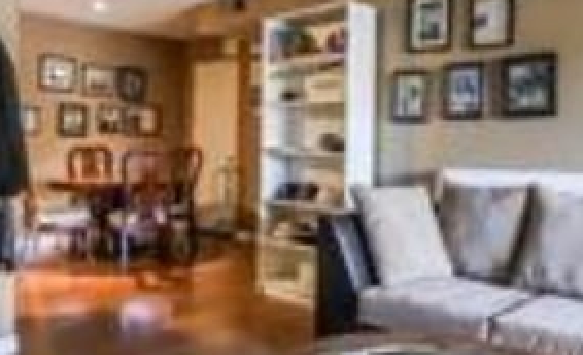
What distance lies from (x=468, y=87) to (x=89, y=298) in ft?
9.25

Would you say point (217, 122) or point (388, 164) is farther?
point (217, 122)

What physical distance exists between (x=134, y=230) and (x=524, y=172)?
137 inches

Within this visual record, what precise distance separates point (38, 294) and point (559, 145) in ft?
11.3

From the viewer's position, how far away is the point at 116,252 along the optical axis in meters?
6.19

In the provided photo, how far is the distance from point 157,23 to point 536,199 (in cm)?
514

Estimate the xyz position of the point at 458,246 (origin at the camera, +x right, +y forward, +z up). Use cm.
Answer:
(83, 348, -34)

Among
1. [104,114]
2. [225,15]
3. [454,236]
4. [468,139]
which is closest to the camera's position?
[454,236]

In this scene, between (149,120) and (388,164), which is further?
(149,120)

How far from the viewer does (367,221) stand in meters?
3.36

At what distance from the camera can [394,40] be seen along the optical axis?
4.63 metres

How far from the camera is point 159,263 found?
19.6 feet

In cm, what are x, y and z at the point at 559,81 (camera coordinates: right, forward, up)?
(149, 381, 54)

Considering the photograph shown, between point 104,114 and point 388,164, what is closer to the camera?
point 388,164

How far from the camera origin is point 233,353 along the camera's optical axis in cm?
360

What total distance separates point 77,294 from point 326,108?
2.15 m

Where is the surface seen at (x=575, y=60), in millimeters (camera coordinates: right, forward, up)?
(1551, 3741, 640)

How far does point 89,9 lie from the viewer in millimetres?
6652

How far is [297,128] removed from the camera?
5315mm

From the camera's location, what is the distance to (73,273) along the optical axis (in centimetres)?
547

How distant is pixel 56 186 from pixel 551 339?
187 inches

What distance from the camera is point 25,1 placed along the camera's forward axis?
633cm

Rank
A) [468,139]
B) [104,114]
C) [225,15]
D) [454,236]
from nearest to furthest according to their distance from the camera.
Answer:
[454,236] → [468,139] → [225,15] → [104,114]
